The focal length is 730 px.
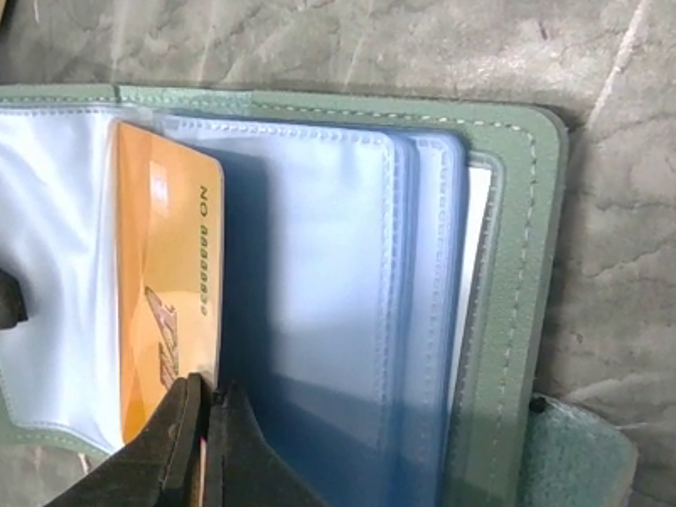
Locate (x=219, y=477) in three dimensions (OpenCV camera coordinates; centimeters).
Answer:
(-1.5, 2.8, 8.9)

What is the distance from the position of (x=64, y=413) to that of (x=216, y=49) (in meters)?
0.111

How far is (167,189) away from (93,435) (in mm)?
86

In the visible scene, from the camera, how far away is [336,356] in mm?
128

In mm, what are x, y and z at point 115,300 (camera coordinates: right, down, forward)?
(-54, 11, 172)

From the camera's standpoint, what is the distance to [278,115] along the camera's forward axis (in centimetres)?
13.4

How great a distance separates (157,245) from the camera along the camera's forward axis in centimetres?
14.8

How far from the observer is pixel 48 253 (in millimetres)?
178

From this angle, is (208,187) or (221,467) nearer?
(221,467)

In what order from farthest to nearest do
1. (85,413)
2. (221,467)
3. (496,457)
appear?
(85,413), (496,457), (221,467)

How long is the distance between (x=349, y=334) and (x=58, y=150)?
0.089 metres

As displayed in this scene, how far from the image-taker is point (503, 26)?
0.107 meters

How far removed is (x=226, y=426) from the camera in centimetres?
11.0

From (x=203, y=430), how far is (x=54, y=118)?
0.090 metres

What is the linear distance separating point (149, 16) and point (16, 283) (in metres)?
0.077

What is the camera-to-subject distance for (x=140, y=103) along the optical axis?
0.517 feet

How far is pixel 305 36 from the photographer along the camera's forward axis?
0.424 feet

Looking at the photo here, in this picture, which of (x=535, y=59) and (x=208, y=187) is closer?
(x=535, y=59)

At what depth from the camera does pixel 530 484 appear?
115 millimetres

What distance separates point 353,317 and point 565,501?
1.68 inches

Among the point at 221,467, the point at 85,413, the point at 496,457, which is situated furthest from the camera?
the point at 85,413

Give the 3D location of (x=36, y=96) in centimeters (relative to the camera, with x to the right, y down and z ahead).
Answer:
(-7.1, -3.7, 16.6)

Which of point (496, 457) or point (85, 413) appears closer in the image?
point (496, 457)
